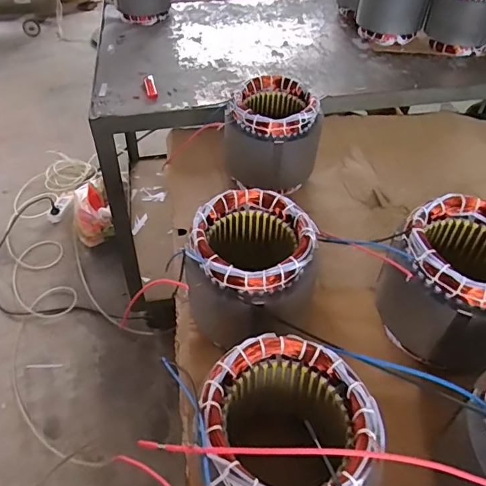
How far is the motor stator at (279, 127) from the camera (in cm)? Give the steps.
Opposite edges: (274, 75), (274, 191)
Actual size: about 19.5 cm
Size in the image = 191 - 75 = 116 px
Focal length: about 460 px
Depth = focal length * actual size / size in the image = 460 * 19.5 / 116 = 77.3 cm
